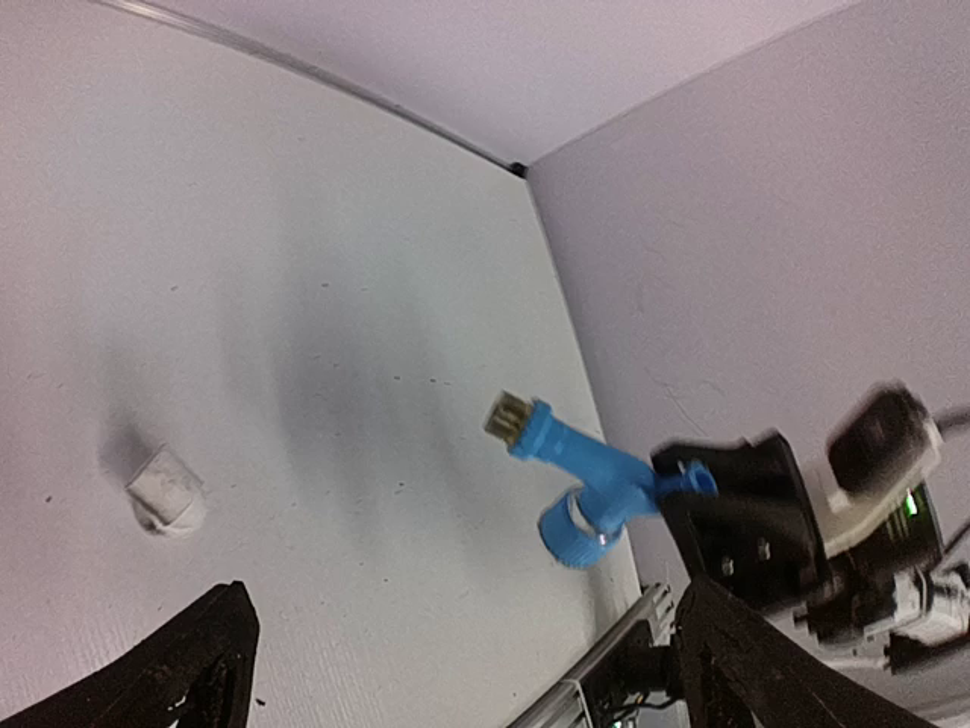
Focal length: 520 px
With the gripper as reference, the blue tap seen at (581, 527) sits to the right.
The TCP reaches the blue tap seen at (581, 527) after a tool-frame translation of 2.0 inches to the right, 3.3 inches down and 4.3 inches forward.
